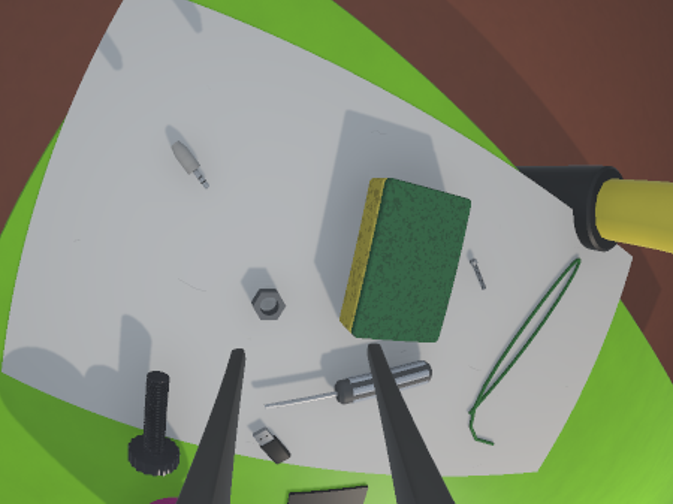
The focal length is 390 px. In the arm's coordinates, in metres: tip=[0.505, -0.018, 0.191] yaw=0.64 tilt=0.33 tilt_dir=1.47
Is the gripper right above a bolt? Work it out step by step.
Bolt: pixel (154, 432)
Spot straight below the gripper: (271, 293)
Error right in the picture ≈ -0.090 m
Error up in the picture ≈ -0.090 m
Picture right, in the arm's axes = (cos(yaw), sin(yaw)) = (cos(0.64), sin(0.64)) = (0.802, 0.597)
Picture up, in the arm's axes = (-sin(yaw), cos(yaw)) = (-0.597, 0.802)
Move = error right · picture right + error up · picture up = -0.090 · (0.802, 0.597) + (-0.090) · (-0.597, 0.802) = (-0.018, -0.126) m
New position = tip + move = (0.505, -0.018) + (-0.018, -0.126) = (0.487, -0.144) m
Distance to move = √((-0.018)² + (-0.126)²) = 0.127 m
Lined up (within 0.02 m)? 0.127 ≥ 0.02, so no
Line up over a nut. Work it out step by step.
Nut: pixel (274, 310)
Spot straight below the gripper: (271, 293)
Error right in the picture ≈ 0.002 m
Error up in the picture ≈ -0.014 m
Picture right, in the arm's axes = (cos(yaw), sin(yaw)) = (cos(0.64), sin(0.64)) = (0.802, 0.597)
Picture up, in the arm's axes = (-sin(yaw), cos(yaw)) = (-0.597, 0.802)
Move = error right · picture right + error up · picture up = 0.002 · (0.802, 0.597) + (-0.014) · (-0.597, 0.802) = (0.010, -0.010) m
New position = tip + move = (0.505, -0.018) + (0.010, -0.010) = (0.515, -0.028) m
Distance to move = √(0.010² + (-0.010)²) = 0.014 m
Lined up before the move (within 0.02 m)? 0.014 < 0.02, so yes
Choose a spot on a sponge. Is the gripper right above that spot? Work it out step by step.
Sponge: pixel (404, 262)
Spot straight below the gripper: (271, 293)
Error right in the picture ≈ 0.085 m
Error up in the picture ≈ 0.017 m
Picture right, in the arm's axes = (cos(yaw), sin(yaw)) = (cos(0.64), sin(0.64)) = (0.802, 0.597)
Picture up, in the arm's axes = (-sin(yaw), cos(yaw)) = (-0.597, 0.802)
Move = error right · picture right + error up · picture up = 0.085 · (0.802, 0.597) + 0.017 · (-0.597, 0.802) = (0.058, 0.064) m
New position = tip + move = (0.505, -0.018) + (0.058, 0.064) = (0.563, 0.046) m
Distance to move = √(0.058² + 0.064²) = 0.086 m
Lined up (within 0.02 m)? 0.086 ≥ 0.02, so no
